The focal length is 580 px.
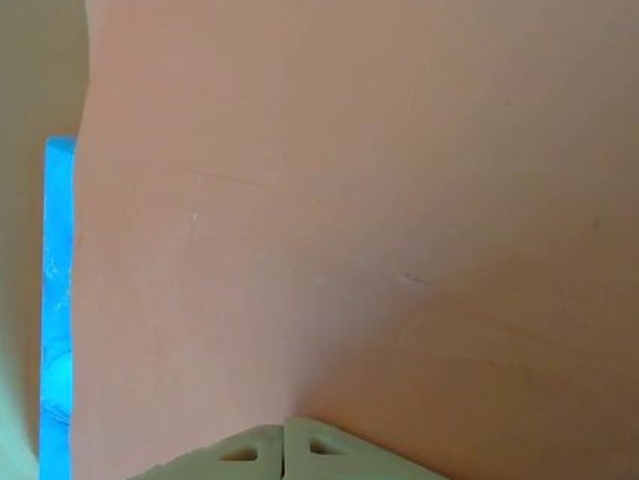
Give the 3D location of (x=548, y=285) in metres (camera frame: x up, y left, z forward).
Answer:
(-0.005, -0.026, 0.068)

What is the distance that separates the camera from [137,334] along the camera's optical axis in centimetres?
11.9

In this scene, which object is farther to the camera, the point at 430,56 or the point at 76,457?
the point at 76,457

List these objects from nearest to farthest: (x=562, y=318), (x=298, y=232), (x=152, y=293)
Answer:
(x=562, y=318) < (x=298, y=232) < (x=152, y=293)

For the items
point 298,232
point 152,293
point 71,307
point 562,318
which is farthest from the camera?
point 71,307

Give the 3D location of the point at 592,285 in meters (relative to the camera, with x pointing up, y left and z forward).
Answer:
(-0.005, -0.030, 0.065)

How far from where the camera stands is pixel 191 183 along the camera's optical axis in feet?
0.338

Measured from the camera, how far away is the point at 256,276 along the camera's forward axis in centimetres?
9.6

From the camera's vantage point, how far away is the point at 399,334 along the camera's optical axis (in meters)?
0.081

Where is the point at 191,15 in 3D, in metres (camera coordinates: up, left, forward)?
(0.039, 0.022, 0.100)

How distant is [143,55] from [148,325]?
0.053 meters

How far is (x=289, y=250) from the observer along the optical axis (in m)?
0.091

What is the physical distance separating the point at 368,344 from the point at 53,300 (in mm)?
94

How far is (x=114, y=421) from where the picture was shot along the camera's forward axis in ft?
0.427

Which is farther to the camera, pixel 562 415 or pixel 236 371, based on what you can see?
pixel 236 371

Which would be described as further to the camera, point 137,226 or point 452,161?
point 137,226

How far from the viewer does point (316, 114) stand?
8.5cm

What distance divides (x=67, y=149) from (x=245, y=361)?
6.9 cm

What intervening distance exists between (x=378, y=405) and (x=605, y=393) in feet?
0.101

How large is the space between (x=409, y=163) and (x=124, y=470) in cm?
10.0

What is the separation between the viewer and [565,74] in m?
0.064

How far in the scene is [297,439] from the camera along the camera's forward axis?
3.26 inches

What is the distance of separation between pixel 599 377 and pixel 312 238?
4.2 cm
